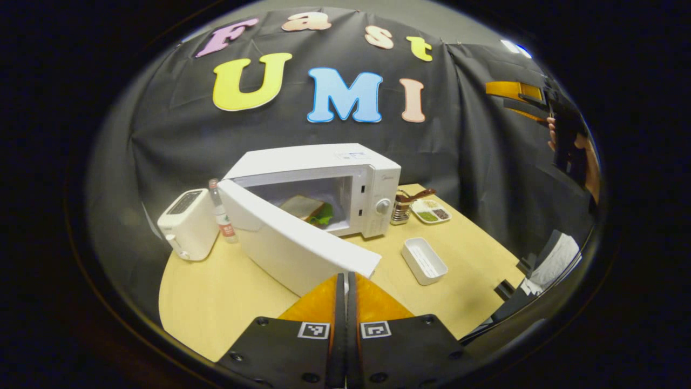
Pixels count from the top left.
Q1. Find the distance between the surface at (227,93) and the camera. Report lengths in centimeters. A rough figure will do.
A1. 44 cm

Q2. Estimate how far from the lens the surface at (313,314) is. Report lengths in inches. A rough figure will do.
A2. 3 in

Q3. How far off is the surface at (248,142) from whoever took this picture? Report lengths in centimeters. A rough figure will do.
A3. 59 cm

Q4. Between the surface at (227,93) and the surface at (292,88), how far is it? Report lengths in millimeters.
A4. 287 mm

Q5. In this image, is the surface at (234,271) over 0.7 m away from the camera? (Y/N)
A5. N

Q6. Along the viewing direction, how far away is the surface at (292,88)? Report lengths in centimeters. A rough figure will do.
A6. 56 cm

